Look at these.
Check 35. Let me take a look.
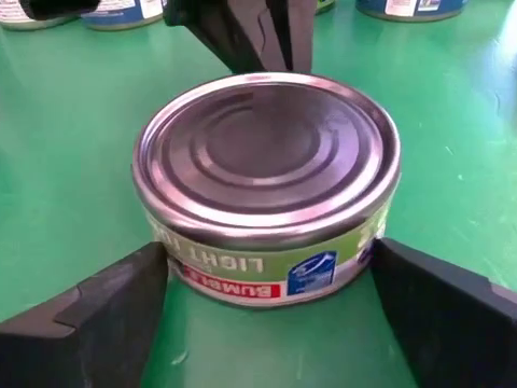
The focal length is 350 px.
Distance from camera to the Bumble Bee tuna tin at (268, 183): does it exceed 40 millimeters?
yep
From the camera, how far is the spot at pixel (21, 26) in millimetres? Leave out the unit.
281
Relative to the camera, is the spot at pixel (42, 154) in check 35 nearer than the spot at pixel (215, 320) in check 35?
nope
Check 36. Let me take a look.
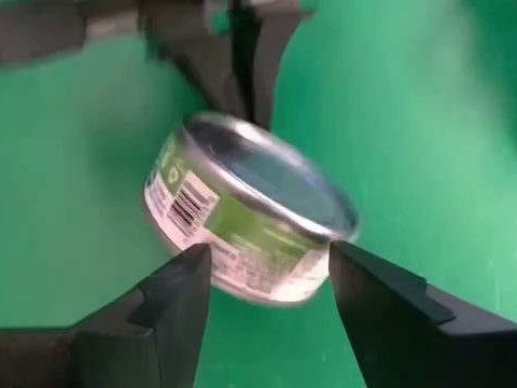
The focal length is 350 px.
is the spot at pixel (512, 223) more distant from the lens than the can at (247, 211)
yep
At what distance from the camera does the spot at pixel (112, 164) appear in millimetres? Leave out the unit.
185
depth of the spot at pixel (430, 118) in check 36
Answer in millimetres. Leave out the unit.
222
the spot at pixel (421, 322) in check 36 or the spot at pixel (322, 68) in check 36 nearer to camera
spot at pixel (421, 322) in check 36
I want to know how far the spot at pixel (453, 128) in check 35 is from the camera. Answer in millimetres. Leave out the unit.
154
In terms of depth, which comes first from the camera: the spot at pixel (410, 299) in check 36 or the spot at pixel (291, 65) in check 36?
spot at pixel (410, 299) in check 36
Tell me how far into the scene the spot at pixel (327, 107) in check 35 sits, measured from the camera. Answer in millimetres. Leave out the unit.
113
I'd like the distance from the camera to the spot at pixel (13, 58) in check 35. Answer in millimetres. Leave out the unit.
239
